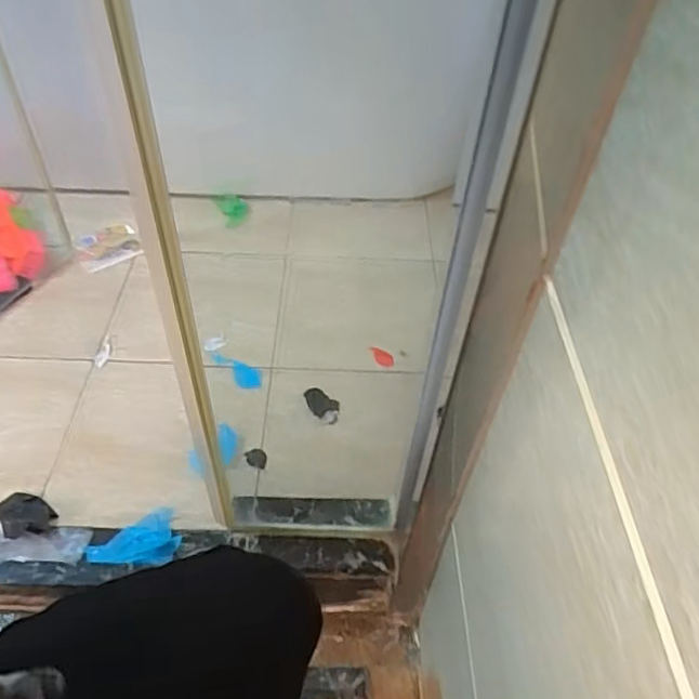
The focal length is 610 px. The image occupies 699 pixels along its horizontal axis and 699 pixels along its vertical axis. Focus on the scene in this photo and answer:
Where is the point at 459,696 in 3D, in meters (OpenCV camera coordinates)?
(0.126, 0.398, 0.700)

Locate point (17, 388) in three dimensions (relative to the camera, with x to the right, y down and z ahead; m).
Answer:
(-0.537, 0.064, 0.989)

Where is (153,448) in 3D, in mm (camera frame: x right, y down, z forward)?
(-293, 148, 909)

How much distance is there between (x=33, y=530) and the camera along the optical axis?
0.81m

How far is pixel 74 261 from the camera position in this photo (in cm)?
118.5

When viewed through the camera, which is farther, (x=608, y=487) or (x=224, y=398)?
(x=224, y=398)

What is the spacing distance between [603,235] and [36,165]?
4.119ft

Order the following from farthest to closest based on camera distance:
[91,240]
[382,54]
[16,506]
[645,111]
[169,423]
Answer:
1. [91,240]
2. [169,423]
3. [16,506]
4. [382,54]
5. [645,111]

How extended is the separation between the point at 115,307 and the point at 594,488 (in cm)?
99.5

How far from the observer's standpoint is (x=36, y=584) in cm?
73.5

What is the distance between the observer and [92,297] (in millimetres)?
1104

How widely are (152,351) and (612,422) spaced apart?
0.90 metres

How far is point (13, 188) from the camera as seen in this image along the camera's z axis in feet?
4.42

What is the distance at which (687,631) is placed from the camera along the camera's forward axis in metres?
0.21

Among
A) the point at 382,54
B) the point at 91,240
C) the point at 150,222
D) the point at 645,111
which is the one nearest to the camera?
the point at 645,111

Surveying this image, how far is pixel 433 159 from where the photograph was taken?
1174 millimetres

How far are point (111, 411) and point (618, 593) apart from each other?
87.1 centimetres

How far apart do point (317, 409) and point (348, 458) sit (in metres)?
0.10

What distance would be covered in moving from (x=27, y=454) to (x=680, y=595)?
3.000 feet

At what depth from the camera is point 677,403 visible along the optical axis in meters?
0.22

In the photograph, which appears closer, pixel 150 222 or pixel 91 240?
pixel 150 222

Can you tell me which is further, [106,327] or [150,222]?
[106,327]

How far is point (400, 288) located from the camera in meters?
1.15
